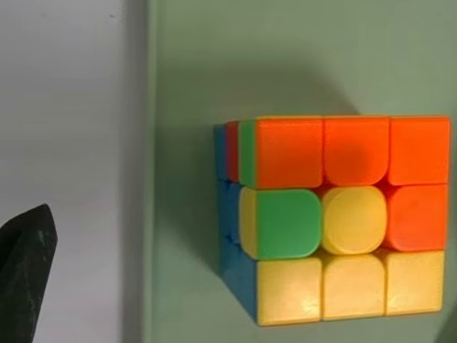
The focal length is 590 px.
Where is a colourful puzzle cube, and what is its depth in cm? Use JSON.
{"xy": [331, 182], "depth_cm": 15.7}
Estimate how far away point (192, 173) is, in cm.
20.6
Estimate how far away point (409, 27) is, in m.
0.212
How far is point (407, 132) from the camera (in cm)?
15.8
